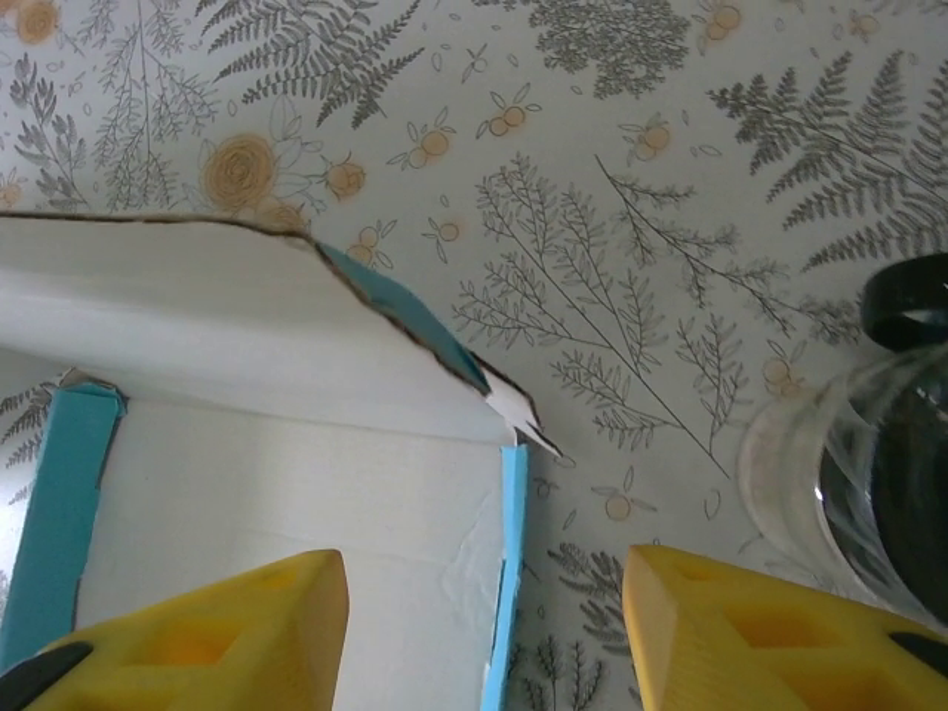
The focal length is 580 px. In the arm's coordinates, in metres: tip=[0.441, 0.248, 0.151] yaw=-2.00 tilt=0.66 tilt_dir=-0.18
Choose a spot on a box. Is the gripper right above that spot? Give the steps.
Box: at (298, 411)
Where the gripper would land: (549, 513)
Gap right in the picture ≈ -0.103 m
Gap up in the picture ≈ 0.043 m
Picture right, in the arm's axes = (cos(yaw), sin(yaw)) = (cos(-2.00), sin(-2.00)) = (-0.416, -0.909)
Picture up, in the arm's axes = (-sin(yaw), cos(yaw)) = (0.909, -0.416)
Move = gap right × picture right + gap up × picture up = -0.103 × (-0.416, -0.909) + 0.043 × (0.909, -0.416) = (0.082, 0.076) m
Target = tip + move = (0.441, 0.248) + (0.082, 0.076) = (0.523, 0.324) m
Length of the move = √(0.082² + 0.076²) = 0.112 m
Lined up (within 0.02 m)? 0.112 ≥ 0.02, so no
